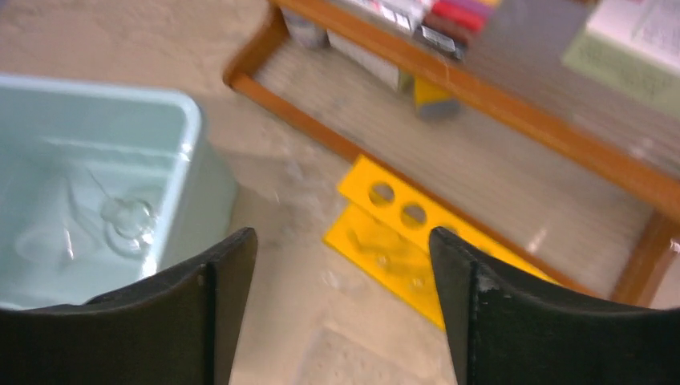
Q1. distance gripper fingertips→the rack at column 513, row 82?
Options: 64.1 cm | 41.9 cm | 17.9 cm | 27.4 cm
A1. 17.9 cm

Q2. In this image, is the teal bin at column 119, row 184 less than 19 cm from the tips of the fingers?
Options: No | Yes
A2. No

